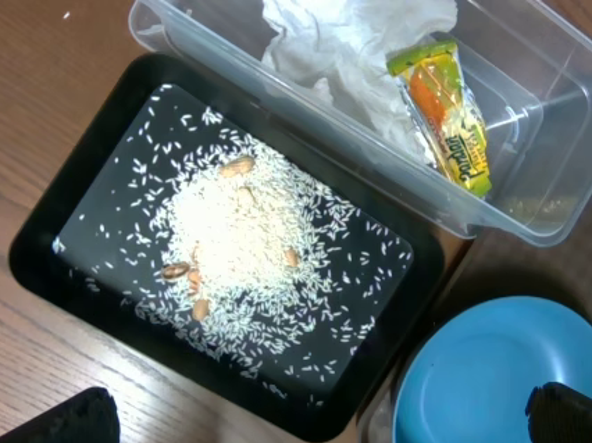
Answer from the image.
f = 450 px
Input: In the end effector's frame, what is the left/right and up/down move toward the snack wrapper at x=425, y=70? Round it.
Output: Right: 8 centimeters; up: 5 centimeters.
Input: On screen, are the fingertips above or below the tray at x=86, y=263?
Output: Below.
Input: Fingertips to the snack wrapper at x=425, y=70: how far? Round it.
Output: 30 centimeters.
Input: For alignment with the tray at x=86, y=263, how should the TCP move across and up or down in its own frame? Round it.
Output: Left: 18 centimeters; down: 9 centimeters.
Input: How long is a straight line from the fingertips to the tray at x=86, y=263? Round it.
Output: 30 centimeters.
